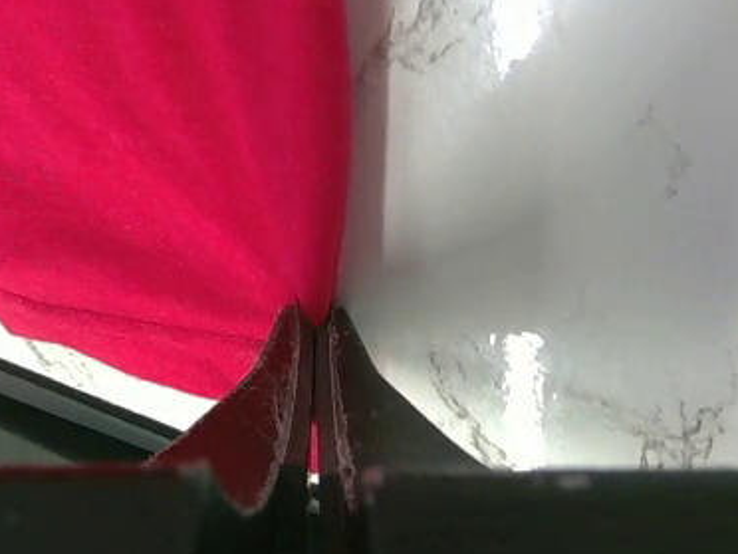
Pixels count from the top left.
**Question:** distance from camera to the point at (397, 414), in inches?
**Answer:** Around 3.7 in.

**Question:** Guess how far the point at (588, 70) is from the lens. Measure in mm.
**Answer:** Around 100 mm.

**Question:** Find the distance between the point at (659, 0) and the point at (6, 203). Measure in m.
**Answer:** Around 0.150 m.

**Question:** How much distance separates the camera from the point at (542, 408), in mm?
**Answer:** Around 139 mm.

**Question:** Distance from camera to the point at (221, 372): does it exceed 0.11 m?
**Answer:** Yes.

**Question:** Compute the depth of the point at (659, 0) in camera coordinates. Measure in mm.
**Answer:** Around 91 mm.

